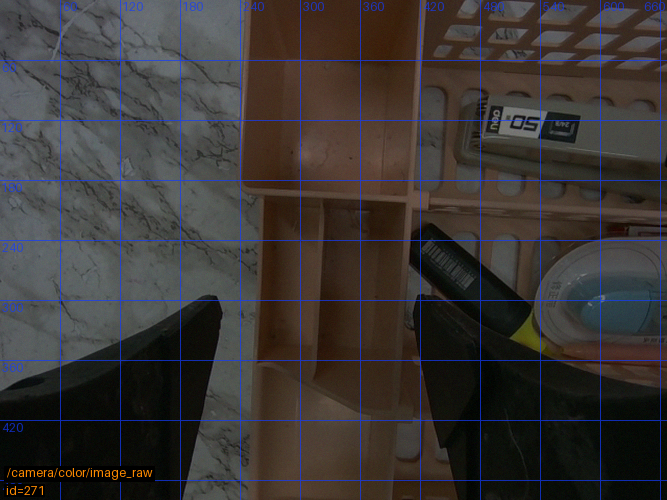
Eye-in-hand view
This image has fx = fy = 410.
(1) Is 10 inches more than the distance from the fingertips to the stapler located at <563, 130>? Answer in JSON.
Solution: {"result": true}
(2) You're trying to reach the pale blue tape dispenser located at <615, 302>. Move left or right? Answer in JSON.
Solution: {"result": "right"}
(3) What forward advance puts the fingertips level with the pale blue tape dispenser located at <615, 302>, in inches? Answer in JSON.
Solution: {"result_in": 1.0}
